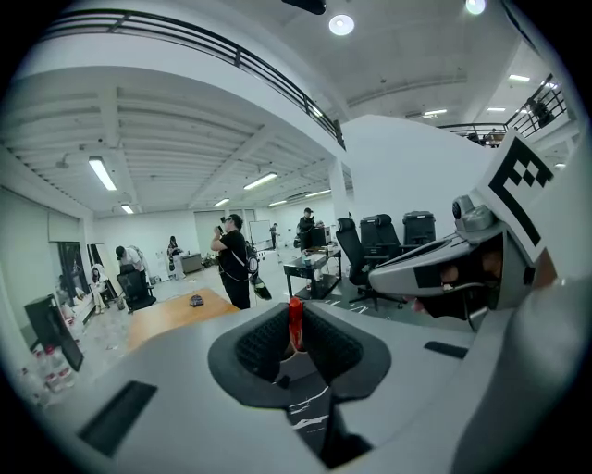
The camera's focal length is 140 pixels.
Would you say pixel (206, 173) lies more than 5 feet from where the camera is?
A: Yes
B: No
A
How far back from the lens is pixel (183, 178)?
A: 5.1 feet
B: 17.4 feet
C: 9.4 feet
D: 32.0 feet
C
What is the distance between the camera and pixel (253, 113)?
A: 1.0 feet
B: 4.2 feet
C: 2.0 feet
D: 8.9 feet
B
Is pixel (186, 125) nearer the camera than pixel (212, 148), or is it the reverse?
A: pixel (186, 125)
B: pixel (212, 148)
A
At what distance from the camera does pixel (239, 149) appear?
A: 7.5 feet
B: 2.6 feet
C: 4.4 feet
A
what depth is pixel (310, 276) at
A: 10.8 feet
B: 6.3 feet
B
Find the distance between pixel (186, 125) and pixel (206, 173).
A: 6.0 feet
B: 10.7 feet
A
